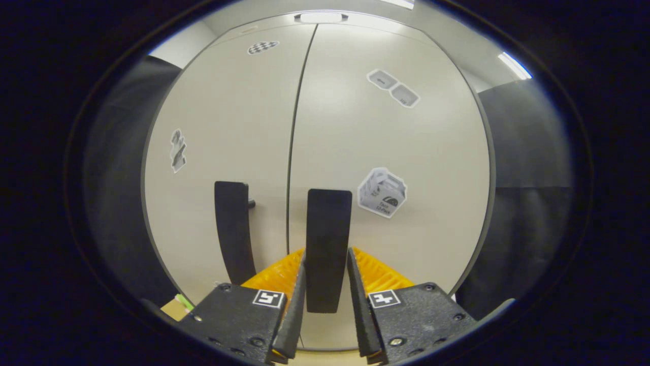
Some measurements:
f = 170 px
Give me the depth of the surface at (354,185).
a. 1445 millimetres
b. 303 millimetres
c. 138 millimetres
d. 661 millimetres
=> c.
In this image, is the surface at (343,233) over 50 millimetres away from the camera?
a. Yes
b. No
=> a.
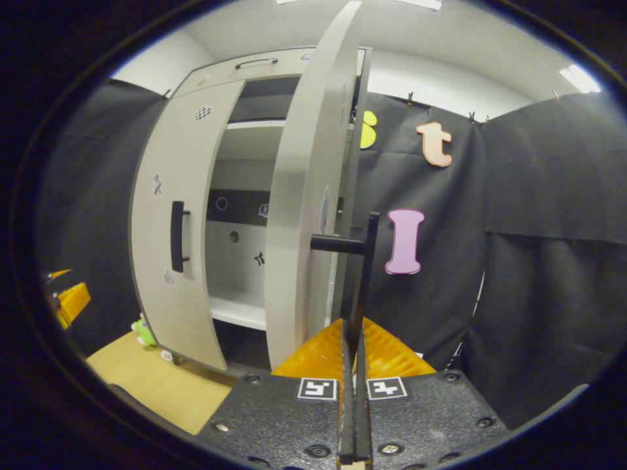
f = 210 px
Give me the depth of the surface at (417,219).
a. 880 millimetres
b. 1492 millimetres
=> a.
In this image, is the surface at (522,229) over 400 millimetres away from the camera?
a. Yes
b. No
=> a.
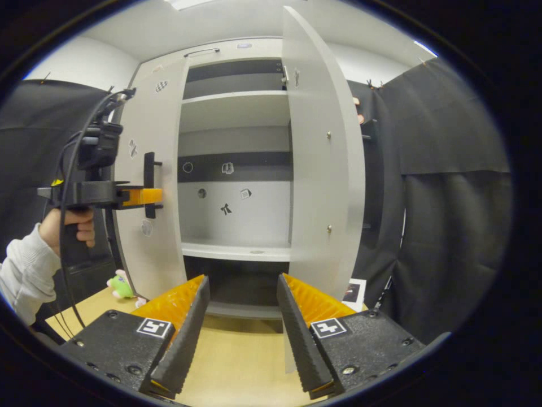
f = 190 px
Give me the depth of the surface at (288,128).
a. 1183 millimetres
b. 637 millimetres
=> b.
In this image, is the surface at (354,229) over 56 millimetres away from the camera?
a. No
b. Yes
=> b.
